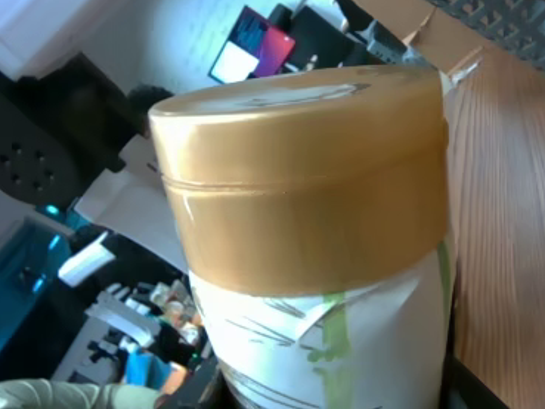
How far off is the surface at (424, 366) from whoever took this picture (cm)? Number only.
7.2

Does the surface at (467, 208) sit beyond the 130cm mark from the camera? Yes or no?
no

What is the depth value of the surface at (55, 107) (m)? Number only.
0.324

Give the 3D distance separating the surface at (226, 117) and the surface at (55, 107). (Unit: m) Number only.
0.298

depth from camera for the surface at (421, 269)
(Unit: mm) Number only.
68

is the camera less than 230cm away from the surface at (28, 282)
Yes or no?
no

